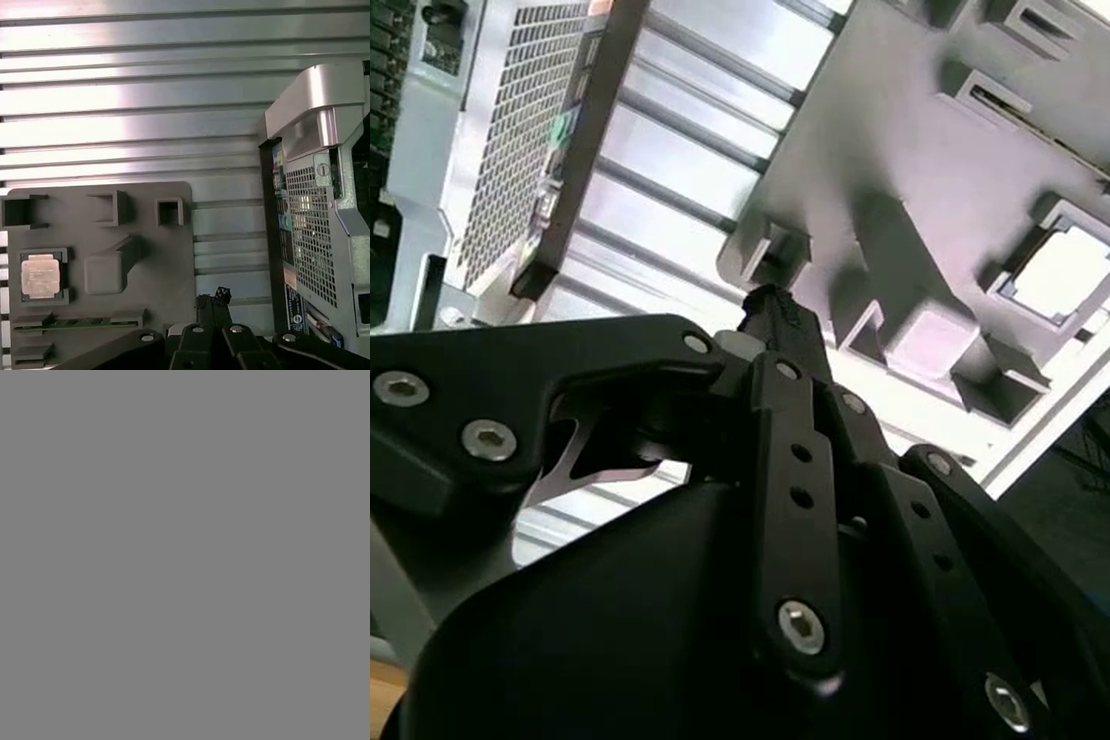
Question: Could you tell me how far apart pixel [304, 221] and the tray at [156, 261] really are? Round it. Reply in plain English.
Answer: 18 centimeters or so.

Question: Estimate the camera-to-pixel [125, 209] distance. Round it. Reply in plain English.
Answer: The camera is 36 centimeters from pixel [125, 209].

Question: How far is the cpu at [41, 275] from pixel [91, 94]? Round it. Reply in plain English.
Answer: Close to 22 centimeters.

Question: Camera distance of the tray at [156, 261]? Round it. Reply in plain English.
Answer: The depth is 36 centimeters.

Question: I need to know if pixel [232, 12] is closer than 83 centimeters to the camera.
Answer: yes

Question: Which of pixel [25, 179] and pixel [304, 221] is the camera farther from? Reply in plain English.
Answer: I'd go with pixel [25, 179].

